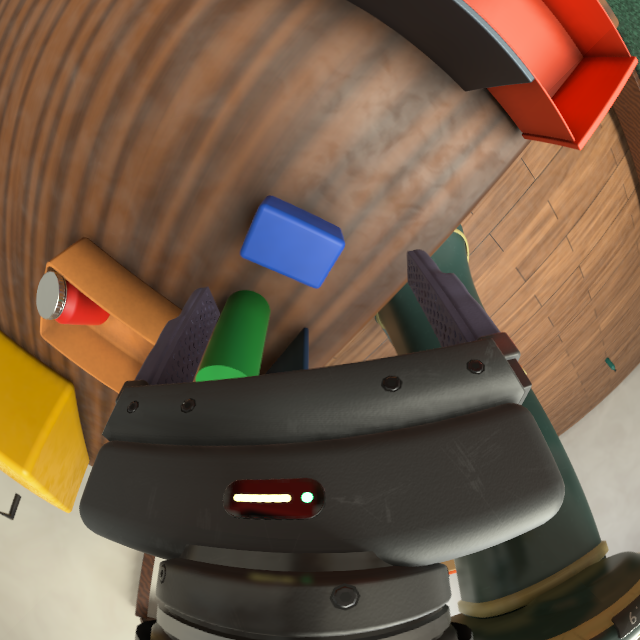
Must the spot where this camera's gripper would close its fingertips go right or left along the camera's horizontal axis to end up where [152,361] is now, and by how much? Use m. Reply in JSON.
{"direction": "left", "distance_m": 0.063}

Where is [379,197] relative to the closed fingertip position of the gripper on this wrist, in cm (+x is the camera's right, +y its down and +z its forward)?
(7.1, -11.0, 12.4)

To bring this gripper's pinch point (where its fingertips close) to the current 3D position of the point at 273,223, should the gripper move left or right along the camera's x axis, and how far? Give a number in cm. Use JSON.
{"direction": "left", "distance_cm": 3.5}

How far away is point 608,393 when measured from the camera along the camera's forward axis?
220.3 centimetres

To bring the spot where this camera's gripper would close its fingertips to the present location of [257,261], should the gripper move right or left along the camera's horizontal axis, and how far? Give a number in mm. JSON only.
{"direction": "left", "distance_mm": 54}

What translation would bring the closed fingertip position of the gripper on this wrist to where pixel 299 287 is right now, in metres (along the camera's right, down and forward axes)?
(-0.018, -0.019, 0.188)

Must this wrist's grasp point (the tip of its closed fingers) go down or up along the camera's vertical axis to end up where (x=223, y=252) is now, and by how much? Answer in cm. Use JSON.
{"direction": "up", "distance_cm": 5.8}

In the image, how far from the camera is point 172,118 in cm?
20.9

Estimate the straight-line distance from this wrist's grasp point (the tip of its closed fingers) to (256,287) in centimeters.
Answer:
20.0

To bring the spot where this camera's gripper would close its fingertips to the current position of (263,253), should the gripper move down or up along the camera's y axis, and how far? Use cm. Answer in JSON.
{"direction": "up", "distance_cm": 4.3}

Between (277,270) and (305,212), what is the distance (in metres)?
0.067

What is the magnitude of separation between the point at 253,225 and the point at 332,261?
83mm

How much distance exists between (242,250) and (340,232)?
10.0cm

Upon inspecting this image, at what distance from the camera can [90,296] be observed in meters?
0.242

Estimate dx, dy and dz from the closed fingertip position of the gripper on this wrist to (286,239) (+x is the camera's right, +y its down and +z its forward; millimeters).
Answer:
(-24, -54, 100)

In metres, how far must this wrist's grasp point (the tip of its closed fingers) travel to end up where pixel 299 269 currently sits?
0.123

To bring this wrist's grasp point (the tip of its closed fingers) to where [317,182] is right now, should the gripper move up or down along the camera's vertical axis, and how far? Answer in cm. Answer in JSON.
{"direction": "up", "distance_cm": 12.1}

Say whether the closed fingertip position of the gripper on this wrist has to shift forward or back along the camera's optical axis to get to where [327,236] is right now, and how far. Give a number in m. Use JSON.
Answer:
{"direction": "forward", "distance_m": 0.100}

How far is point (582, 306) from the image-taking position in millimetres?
1336

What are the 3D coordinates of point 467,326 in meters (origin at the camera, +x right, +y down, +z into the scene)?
(0.051, 0.002, 0.087)
